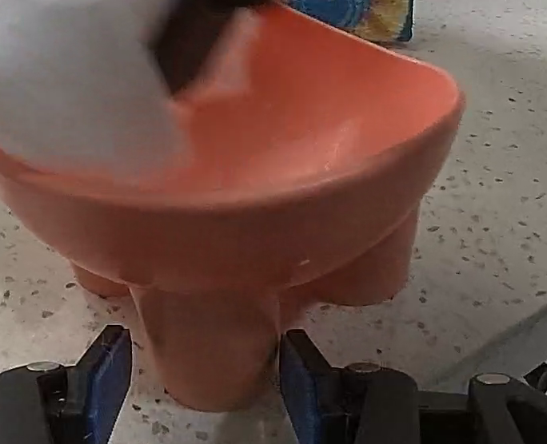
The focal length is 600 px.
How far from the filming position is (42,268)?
21.8 cm

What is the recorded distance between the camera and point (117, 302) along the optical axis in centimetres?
20.5

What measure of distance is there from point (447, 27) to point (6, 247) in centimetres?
28.8

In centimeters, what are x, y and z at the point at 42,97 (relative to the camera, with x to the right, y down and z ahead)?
(-3.9, -2.1, 9.5)

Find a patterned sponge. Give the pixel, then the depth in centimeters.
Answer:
[351,1], 32.8 centimeters

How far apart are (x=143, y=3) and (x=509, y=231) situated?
0.17 m

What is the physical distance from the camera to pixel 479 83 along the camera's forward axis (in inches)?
11.95

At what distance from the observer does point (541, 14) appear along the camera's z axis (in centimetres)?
37.2

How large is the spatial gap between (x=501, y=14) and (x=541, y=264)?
0.23 metres

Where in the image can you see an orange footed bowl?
[271,165]

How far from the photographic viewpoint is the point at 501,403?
0.09 metres

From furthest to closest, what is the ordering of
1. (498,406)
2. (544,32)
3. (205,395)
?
(544,32)
(205,395)
(498,406)

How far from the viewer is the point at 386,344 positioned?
0.615ft

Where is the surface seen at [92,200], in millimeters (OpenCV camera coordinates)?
(-33, -4, 105)

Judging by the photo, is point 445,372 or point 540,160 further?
point 540,160

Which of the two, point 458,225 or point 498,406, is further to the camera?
point 458,225

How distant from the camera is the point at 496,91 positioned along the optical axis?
0.30 metres

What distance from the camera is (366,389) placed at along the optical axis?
104 mm
